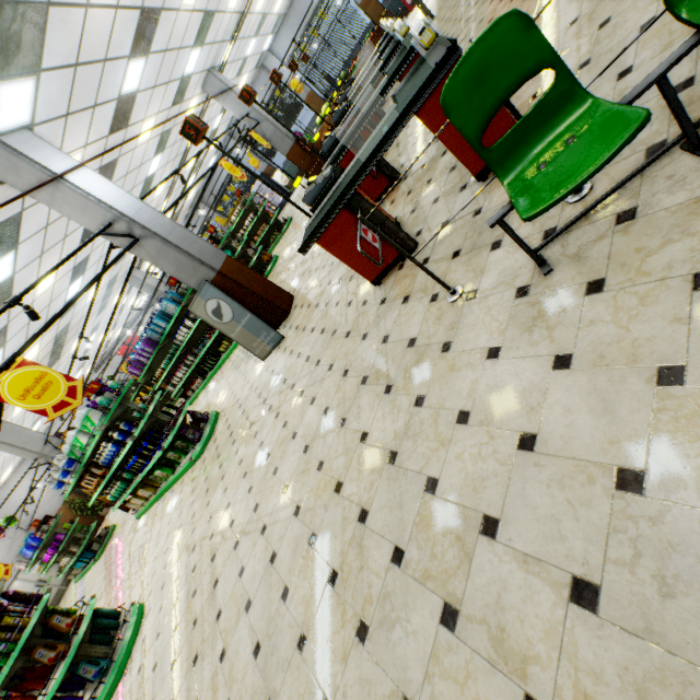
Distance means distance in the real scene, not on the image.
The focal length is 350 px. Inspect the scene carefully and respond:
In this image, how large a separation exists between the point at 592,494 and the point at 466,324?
136cm

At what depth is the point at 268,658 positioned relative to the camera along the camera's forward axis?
2.49 metres

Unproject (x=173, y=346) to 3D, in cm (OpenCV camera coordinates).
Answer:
(-567, -12, 1123)

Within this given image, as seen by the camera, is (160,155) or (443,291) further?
(160,155)

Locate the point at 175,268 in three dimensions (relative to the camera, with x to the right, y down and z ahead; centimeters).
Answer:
(-322, -150, 646)

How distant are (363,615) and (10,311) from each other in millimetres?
10662

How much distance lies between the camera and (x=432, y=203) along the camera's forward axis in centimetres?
401

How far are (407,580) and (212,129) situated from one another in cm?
2084

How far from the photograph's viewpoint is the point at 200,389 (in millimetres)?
12203

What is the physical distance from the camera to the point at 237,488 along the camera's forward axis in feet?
15.3

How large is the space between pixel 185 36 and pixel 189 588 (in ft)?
39.6

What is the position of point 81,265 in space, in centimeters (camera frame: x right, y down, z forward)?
(-845, -267, 1101)

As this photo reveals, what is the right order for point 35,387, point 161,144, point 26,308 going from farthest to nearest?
point 161,144
point 26,308
point 35,387

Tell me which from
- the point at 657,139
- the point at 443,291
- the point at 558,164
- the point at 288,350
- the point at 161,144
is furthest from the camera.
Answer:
the point at 161,144

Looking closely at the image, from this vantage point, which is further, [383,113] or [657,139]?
[383,113]

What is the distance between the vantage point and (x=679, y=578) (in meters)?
1.09

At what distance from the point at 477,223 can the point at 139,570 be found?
28.1 feet

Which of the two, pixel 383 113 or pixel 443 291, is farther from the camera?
pixel 383 113

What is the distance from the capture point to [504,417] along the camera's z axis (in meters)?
1.88

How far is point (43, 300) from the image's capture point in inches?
385

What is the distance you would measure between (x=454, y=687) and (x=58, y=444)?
14.8m

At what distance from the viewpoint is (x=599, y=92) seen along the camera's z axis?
2553mm

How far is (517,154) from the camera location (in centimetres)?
193
